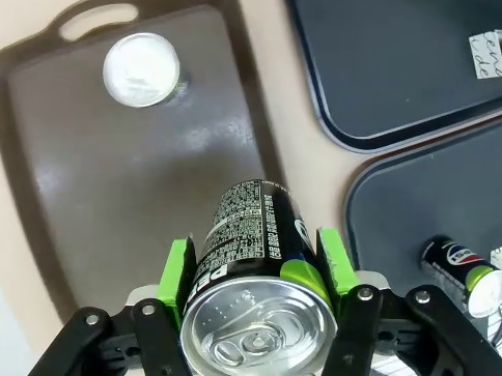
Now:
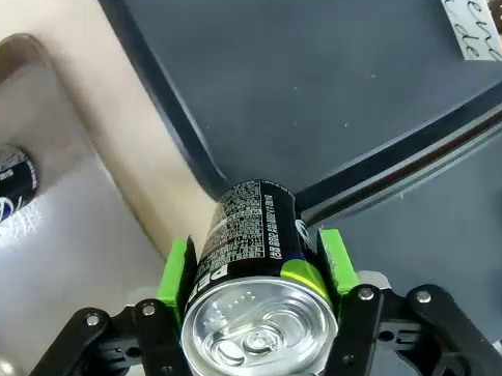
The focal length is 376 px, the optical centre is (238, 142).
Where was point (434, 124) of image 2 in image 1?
[455, 113]
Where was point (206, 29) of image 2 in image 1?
[338, 20]
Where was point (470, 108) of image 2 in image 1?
[477, 109]
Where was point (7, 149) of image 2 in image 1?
hidden
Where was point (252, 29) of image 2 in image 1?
[364, 28]
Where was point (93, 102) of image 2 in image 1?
[251, 44]
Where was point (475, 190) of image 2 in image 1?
[475, 165]
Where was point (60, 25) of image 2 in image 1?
out of view
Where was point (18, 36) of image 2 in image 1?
out of view
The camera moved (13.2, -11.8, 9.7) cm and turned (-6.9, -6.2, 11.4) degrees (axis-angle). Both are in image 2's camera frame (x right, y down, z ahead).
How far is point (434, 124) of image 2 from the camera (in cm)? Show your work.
Same point in image 1: (455, 113)
Lens distortion: too large to triangulate
Depth by eye ≈ 25.0 cm
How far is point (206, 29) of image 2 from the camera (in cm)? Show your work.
Same point in image 1: (338, 20)
Lens distortion: too large to triangulate
Depth by eye ≈ 24.3 cm
